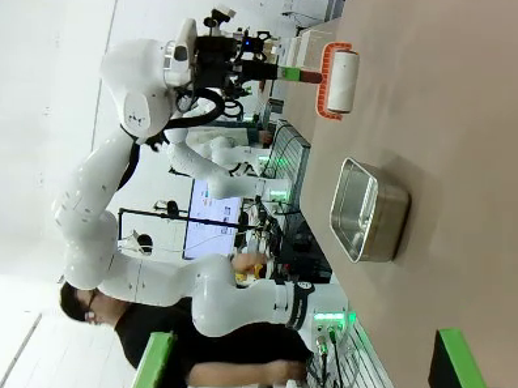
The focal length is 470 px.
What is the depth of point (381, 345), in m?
0.669
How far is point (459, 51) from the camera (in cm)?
56.6
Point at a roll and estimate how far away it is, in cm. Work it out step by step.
Position in the image: (347, 60)
Endpoints: (337, 111), (347, 49)
Size in pixels = √((347 − 337)² + (111 − 49)²) = 63 px
Physical size ≈ 10.8 cm
Distance = focal length × physical size / size in pixels = 470 × 10.8 / 63 = 80.6 cm
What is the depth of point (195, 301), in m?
1.126
